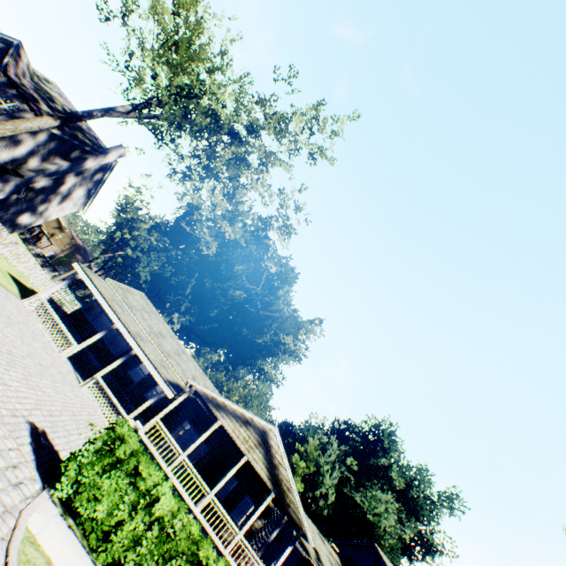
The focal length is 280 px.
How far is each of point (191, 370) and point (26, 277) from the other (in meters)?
15.1

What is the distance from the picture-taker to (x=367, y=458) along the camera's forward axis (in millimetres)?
46219

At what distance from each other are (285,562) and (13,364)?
2352cm

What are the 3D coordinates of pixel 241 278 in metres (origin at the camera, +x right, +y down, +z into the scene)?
(-7.54, -0.89, 51.91)

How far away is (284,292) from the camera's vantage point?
165 feet

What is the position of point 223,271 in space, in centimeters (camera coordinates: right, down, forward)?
(-1057, -196, 5009)

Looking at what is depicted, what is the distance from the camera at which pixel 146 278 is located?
46031 millimetres

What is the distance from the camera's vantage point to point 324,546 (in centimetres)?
2523

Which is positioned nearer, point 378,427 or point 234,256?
point 234,256

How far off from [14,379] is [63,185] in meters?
24.1

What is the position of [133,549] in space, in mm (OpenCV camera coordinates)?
(-3302, 5874, 6234)

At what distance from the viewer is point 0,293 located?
43.4ft

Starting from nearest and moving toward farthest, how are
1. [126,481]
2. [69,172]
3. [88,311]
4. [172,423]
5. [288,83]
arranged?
1. [126,481]
2. [288,83]
3. [172,423]
4. [88,311]
5. [69,172]

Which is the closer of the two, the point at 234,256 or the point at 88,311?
the point at 88,311

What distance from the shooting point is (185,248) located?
47.8 metres

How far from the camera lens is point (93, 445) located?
668 cm

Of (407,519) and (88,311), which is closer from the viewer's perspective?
(88,311)

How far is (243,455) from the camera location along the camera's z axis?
56.5 ft

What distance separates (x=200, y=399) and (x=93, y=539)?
1285 cm

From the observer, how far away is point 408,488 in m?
46.2

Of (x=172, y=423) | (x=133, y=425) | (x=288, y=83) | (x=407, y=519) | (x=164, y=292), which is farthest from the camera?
(x=164, y=292)

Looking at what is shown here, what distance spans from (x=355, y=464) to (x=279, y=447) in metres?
38.4

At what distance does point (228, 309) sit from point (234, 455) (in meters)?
33.3
